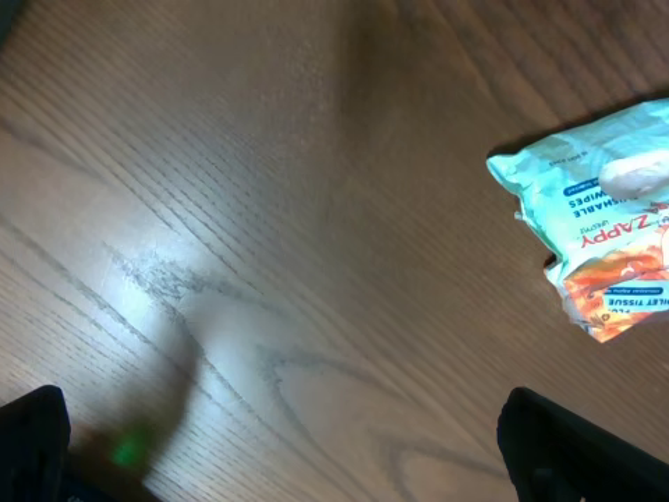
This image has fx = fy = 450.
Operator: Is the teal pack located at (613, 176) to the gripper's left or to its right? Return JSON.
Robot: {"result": "right"}
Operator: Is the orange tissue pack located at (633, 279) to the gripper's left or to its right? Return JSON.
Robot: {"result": "right"}
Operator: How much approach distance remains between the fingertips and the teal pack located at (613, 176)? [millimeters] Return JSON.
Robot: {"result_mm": 165}
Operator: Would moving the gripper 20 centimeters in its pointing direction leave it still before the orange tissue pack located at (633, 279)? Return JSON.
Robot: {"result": false}
